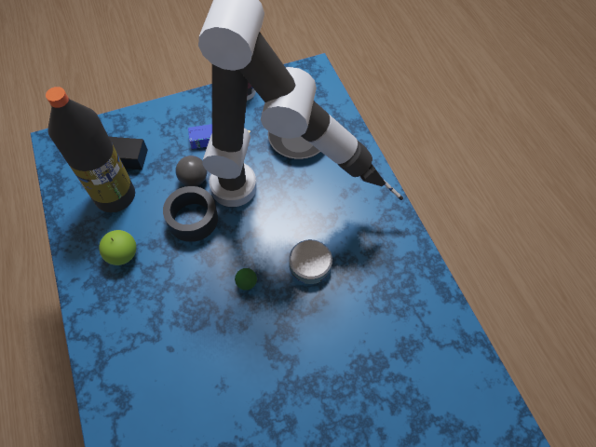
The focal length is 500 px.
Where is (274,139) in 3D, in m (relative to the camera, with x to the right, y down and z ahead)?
(-0.054, -0.192, 1.138)

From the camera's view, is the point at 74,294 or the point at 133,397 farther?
the point at 74,294

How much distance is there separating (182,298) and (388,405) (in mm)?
433

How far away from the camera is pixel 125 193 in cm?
103.3

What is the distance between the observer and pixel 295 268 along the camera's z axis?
3.170ft

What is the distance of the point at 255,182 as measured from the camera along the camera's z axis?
1064 millimetres

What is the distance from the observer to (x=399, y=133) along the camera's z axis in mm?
2033

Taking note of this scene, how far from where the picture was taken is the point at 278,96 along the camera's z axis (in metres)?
0.759

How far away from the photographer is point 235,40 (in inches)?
26.43

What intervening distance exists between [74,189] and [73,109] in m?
0.301

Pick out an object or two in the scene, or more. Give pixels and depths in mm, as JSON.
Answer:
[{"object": "bottle", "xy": [88, 152], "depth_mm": 883}, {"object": "ball", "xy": [246, 278], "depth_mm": 948}, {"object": "can", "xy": [310, 262], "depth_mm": 973}]

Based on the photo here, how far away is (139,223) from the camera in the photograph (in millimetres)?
1047

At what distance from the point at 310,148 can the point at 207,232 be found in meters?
0.310

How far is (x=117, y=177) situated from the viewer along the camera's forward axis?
0.985 m

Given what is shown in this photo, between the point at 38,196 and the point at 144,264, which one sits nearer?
the point at 144,264

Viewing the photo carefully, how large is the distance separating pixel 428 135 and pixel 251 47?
1477 millimetres

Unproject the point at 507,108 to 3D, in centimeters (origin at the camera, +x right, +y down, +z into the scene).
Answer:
(88.5, -48.5, 210.5)

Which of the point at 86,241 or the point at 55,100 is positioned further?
the point at 86,241
